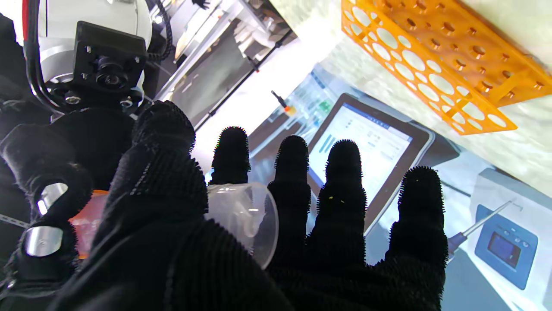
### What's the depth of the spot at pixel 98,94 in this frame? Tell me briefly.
Close to 18.0 cm.

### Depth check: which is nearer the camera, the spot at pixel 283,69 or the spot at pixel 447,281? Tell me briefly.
Looks like the spot at pixel 447,281.

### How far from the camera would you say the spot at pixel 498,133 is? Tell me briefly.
The camera is 33.5 cm from the spot at pixel 498,133.

